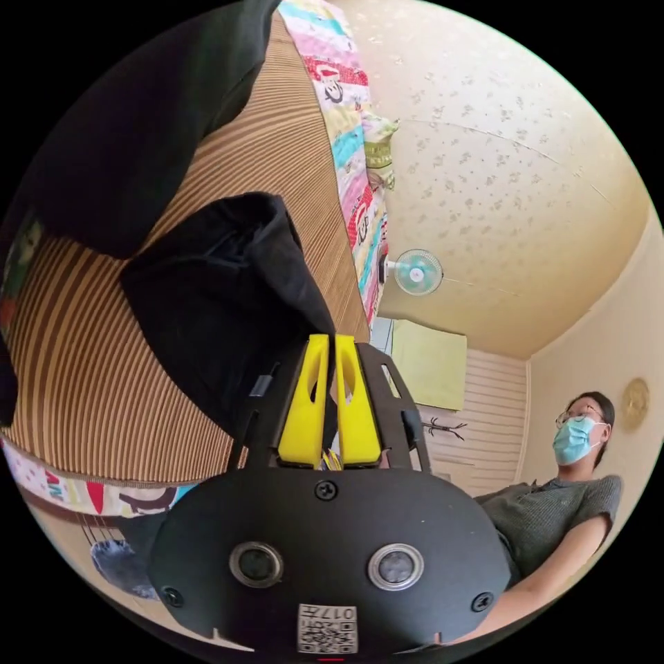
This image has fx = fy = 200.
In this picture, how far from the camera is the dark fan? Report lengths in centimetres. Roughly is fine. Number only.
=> Not found
At which pixel can you see a wall fan, and how far away, in centimetres?
=> (416, 271), 117 cm
